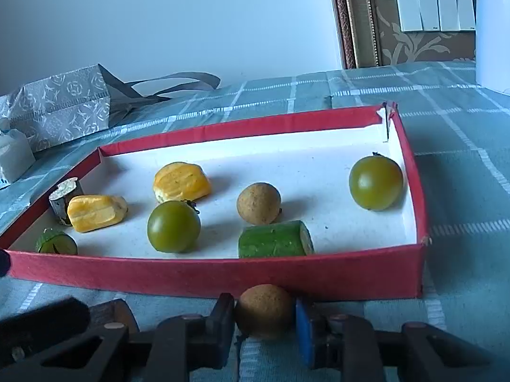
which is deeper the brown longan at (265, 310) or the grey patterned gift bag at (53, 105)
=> The grey patterned gift bag
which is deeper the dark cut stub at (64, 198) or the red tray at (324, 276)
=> The dark cut stub
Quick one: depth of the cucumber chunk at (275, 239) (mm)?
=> 170 millimeters
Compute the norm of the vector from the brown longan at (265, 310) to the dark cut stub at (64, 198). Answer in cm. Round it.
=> 24 centimeters
